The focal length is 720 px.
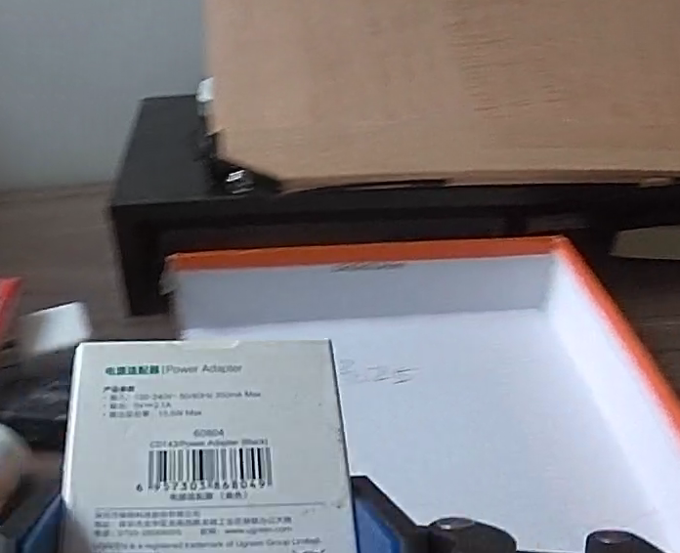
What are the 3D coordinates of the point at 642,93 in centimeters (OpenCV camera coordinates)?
(20.5, -12.1, 44.6)

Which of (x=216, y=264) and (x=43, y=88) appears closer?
(x=216, y=264)

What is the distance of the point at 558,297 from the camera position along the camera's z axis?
41.9cm

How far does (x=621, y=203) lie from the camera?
1.391 feet

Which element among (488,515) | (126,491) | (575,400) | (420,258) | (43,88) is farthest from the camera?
(43,88)

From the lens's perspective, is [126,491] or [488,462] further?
[488,462]

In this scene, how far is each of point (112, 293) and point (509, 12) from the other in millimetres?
323

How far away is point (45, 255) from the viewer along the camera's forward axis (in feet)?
1.60

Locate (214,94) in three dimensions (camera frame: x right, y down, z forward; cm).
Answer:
(-7.1, -10.8, 41.7)

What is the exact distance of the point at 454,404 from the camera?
36.5 centimetres

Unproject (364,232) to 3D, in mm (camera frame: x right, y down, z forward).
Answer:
(15, -26, 423)

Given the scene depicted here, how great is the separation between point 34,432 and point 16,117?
0.34 metres

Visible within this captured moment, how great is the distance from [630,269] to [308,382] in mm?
399

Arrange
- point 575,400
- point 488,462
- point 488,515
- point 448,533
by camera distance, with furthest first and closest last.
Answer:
point 575,400
point 488,462
point 488,515
point 448,533

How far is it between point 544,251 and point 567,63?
13.0 cm

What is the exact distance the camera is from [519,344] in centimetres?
40.7

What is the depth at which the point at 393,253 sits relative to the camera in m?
0.41

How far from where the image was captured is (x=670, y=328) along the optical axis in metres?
0.43

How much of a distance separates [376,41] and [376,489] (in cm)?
36.4

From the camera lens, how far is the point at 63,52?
0.54 meters

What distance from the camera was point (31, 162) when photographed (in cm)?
58.7

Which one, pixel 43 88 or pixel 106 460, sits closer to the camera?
pixel 106 460

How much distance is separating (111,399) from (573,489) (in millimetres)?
251
